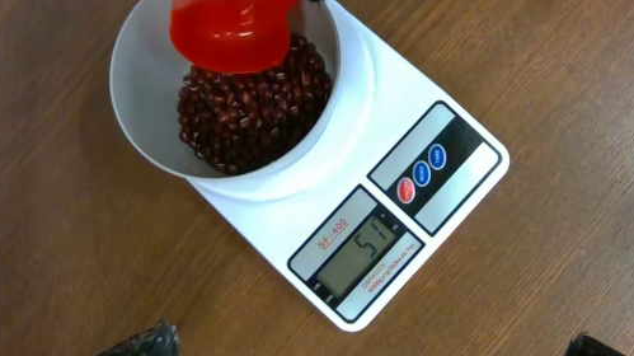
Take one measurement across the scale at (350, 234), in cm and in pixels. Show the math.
True size ≈ 15.0 cm
Edge pixels: (264, 256), (424, 76)
Size in pixels = √((424 − 264)² + (256 − 76)²) = 241 px
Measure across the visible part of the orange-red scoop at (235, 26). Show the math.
True size ≈ 5.3 cm
Edge pixels: (170, 26), (287, 26)
Size in pixels = 287 − 170 = 117 px
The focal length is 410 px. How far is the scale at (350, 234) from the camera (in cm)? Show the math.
Depth = focal length × true size ÷ size in pixels = 410 × 15.0 ÷ 241 = 25.5 cm
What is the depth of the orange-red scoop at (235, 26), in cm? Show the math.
Depth = focal length × true size ÷ size in pixels = 410 × 5.3 ÷ 117 = 18.6 cm
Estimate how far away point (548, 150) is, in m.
0.273
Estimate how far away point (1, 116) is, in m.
0.309
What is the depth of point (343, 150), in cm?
24.8
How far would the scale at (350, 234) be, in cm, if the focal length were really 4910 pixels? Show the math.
Depth = focal length × true size ÷ size in pixels = 4910 × 15.0 ÷ 241 = 305.6 cm
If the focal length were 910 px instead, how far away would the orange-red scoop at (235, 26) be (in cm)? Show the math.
Depth = focal length × true size ÷ size in pixels = 910 × 5.3 ÷ 117 = 41.2 cm
